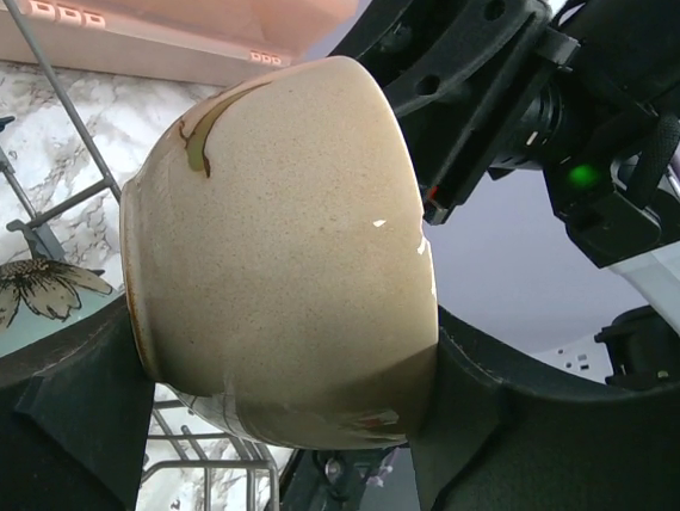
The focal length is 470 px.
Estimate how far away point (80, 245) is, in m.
0.406
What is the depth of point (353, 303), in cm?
9.5
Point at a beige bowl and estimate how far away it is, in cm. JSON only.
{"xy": [280, 290], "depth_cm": 9.7}
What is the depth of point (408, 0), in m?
0.183
